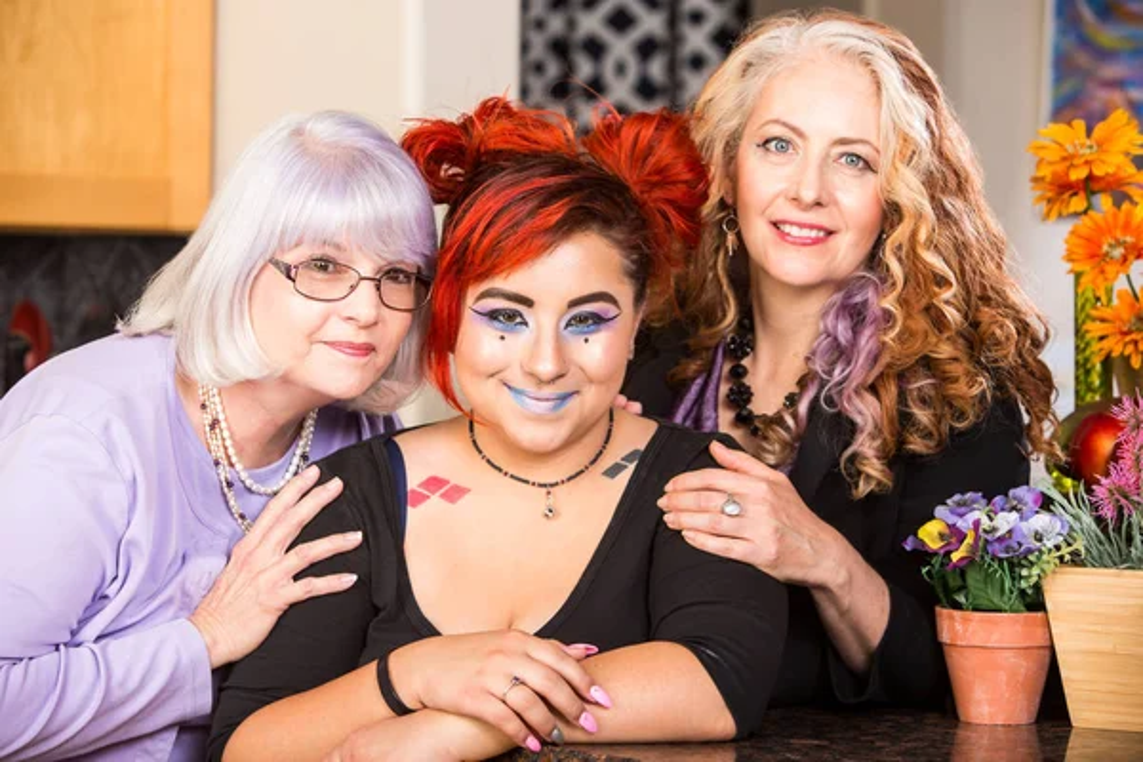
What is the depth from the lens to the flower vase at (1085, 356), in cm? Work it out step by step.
Edge pixels: (1077, 275), (1078, 407)
Actual size across the line of sight ≈ 18.4 cm
Size in pixels = √((1078 - 1077)² + (407 - 275)²) = 132 px
Focal length ≈ 1590 px
Distance from the camera = focal length · actual size / size in pixels = 1590 · 18.4 / 132 = 221.6 cm
